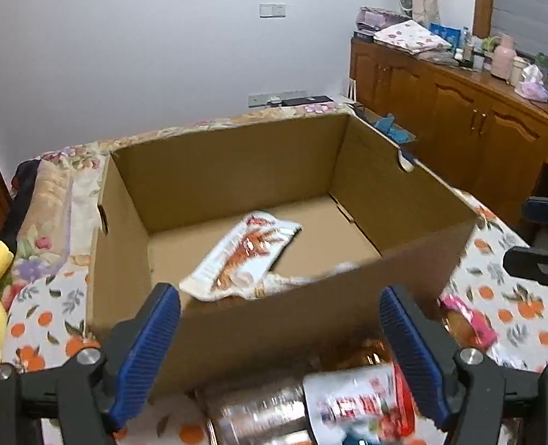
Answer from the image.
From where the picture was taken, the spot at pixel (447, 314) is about 276 mm away.
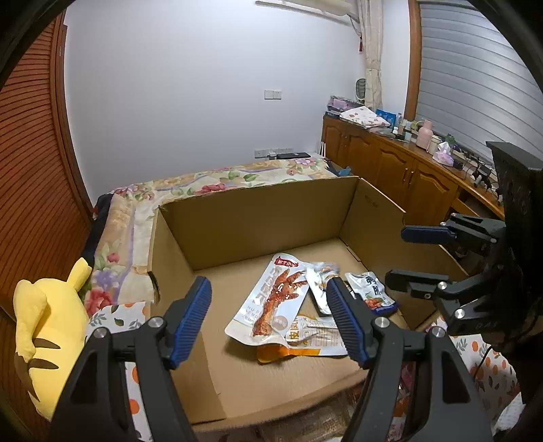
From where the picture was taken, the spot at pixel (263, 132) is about 1858 mm away.
